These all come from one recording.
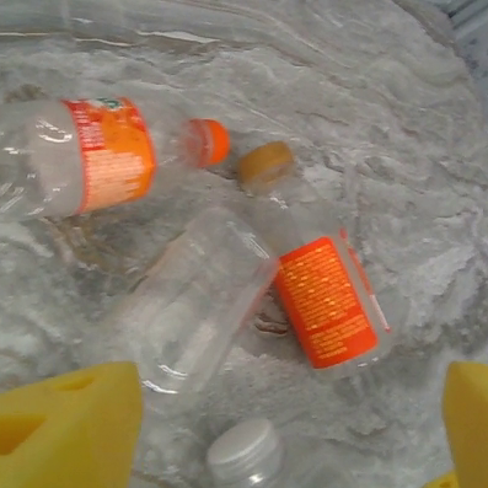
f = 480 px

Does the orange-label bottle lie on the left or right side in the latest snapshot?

Right

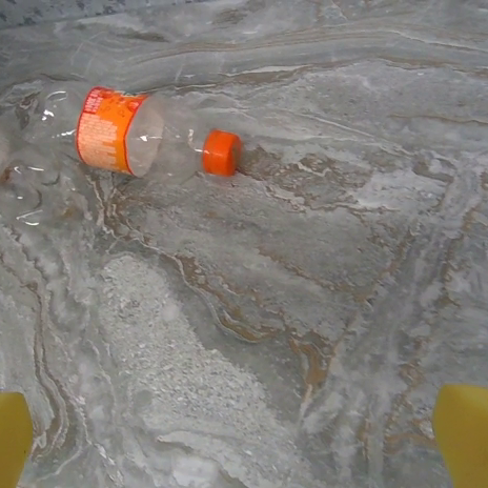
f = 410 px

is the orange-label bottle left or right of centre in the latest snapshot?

Left

